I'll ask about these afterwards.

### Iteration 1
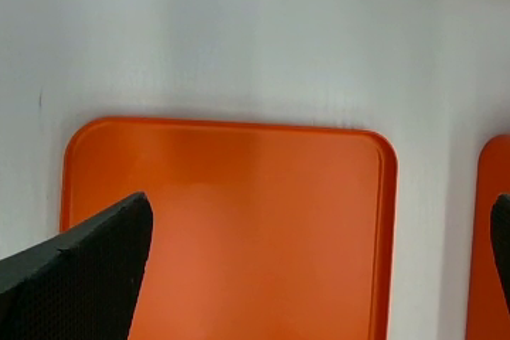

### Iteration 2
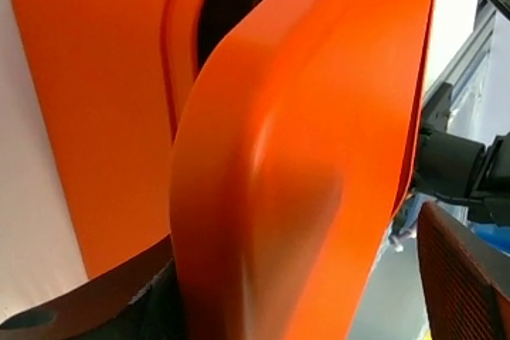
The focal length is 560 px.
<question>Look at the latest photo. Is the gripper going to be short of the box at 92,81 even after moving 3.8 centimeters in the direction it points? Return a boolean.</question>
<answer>False</answer>
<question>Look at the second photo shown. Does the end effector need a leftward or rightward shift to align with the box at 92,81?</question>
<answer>left</answer>
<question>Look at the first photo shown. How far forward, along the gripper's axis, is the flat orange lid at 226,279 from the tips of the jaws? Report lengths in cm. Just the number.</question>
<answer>5.9</answer>
